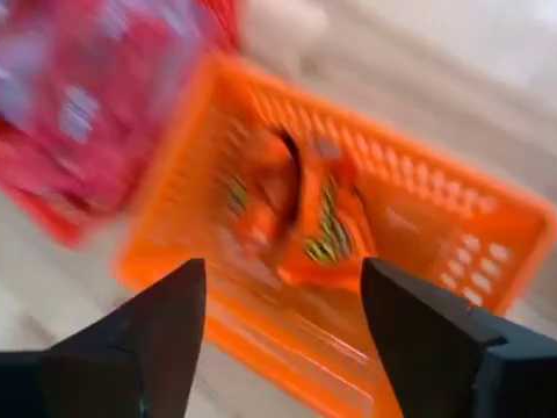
What is the remaining forward travel for the fingers to reach the orange basket at (455, 233)? Round it.
7 cm
Is the orange basket at (455, 233) found on the right side of the jaws from the camera's view? Reply YES or NO.
YES
